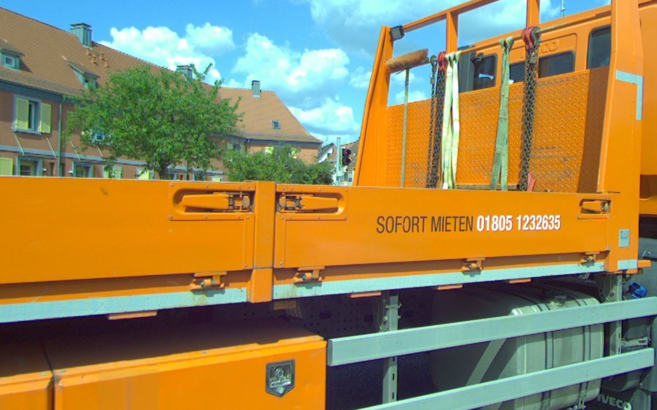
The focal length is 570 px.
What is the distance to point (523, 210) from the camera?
2.79m

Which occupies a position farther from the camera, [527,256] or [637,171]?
[637,171]

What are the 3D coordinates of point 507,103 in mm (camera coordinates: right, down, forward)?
(1293, -706, 4097)

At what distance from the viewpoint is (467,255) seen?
2.59 metres

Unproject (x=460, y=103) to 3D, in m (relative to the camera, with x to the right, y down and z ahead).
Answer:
(1.05, -0.77, 4.51)

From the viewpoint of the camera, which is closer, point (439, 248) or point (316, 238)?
point (316, 238)

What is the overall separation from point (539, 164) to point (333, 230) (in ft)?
7.17

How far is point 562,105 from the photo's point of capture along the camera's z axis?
3710 mm

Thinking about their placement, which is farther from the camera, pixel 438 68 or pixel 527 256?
pixel 438 68

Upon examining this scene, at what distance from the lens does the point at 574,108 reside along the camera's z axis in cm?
365

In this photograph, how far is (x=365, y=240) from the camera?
2292 millimetres

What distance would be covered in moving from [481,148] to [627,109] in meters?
1.12

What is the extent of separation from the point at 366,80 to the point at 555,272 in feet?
8.90

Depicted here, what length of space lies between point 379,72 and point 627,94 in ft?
7.74

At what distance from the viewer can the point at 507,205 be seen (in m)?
2.73

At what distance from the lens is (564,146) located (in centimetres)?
372

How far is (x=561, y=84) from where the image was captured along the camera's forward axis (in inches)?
147

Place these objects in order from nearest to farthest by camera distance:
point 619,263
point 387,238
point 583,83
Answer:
point 387,238, point 619,263, point 583,83

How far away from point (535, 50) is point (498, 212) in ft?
5.30

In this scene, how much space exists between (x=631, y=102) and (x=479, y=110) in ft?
3.48

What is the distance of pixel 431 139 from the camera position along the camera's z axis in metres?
4.79

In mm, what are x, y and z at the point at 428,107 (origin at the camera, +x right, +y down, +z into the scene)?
(855, -805, 4866)

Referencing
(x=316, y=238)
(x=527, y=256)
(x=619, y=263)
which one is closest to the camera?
(x=316, y=238)
